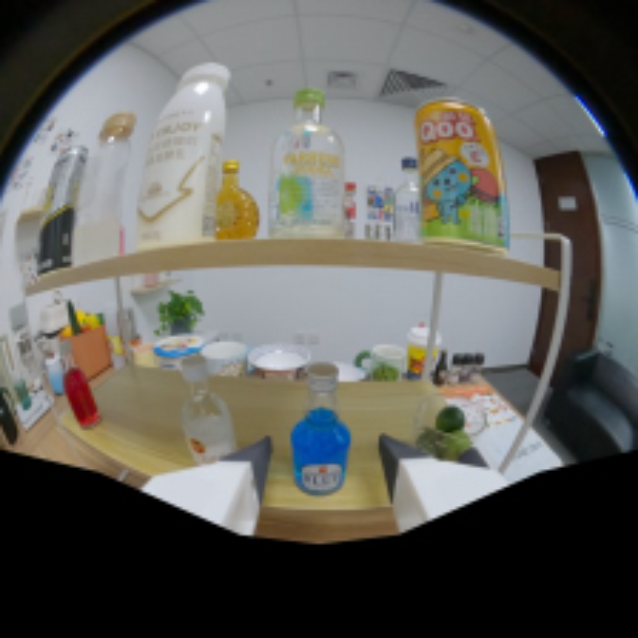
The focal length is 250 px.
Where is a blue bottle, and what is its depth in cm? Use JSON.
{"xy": [320, 454], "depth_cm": 13.9}
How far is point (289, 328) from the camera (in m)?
2.05
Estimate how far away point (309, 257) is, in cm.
9.4
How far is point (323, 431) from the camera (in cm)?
14.3
